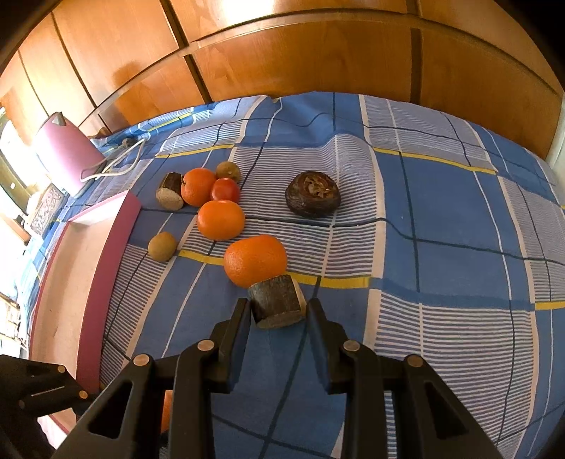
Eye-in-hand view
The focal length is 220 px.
Listing them right to left as the camera sees them, which should I name first, the dark round fruit located at (313,195) or the red fruit located at (224,190)? the dark round fruit
Scanning the image column by column from right to left, which do you reach first, the red fruit located at (224,190) or the dark round fruit located at (313,195)? the dark round fruit
